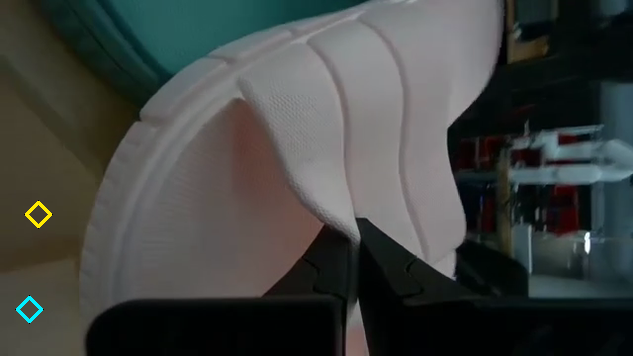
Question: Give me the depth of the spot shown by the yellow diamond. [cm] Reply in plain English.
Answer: From the lens, the spot shown by the yellow diamond is about 19.5 centimeters away.

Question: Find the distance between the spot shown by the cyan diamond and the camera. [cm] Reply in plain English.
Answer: The camera sees the spot shown by the cyan diamond at a depth of 19.1 centimeters.

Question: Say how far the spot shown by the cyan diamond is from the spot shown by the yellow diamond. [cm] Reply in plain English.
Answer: A string stretched from the spot shown by the cyan diamond to the spot shown by the yellow diamond would measure 5.7 centimeters.

